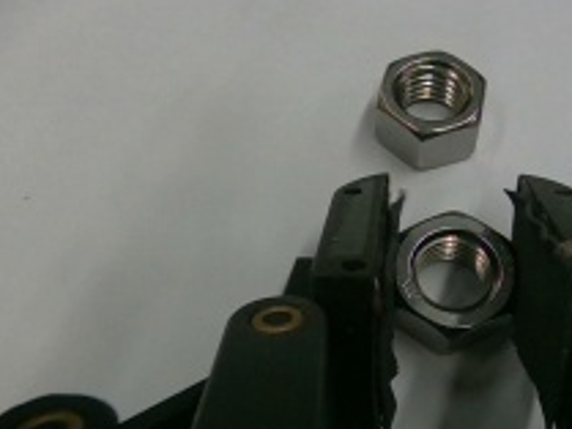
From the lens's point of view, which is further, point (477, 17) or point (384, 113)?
point (477, 17)

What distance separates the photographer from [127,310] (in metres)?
0.115

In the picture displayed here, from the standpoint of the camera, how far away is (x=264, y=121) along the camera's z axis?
132mm

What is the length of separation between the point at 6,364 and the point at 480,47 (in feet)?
0.381

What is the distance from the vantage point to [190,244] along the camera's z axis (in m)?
0.120

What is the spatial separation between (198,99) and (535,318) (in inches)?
3.49

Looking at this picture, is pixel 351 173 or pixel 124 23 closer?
pixel 351 173

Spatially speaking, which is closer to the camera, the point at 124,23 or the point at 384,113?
the point at 384,113

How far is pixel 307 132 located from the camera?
0.424 ft

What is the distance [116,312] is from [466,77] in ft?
0.263

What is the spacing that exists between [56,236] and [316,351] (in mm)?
77

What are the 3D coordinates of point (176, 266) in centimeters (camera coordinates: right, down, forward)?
(-2.0, 1.0, 11.8)

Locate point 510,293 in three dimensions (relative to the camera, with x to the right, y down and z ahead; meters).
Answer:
(0.035, 0.012, 0.087)

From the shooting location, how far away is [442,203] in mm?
117

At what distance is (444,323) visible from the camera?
87mm

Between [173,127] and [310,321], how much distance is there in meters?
0.076

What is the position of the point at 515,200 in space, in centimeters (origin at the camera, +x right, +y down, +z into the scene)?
(3.7, -0.2, 9.2)

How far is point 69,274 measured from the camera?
0.120m

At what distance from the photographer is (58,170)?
0.434 ft

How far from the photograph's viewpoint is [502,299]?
0.086m
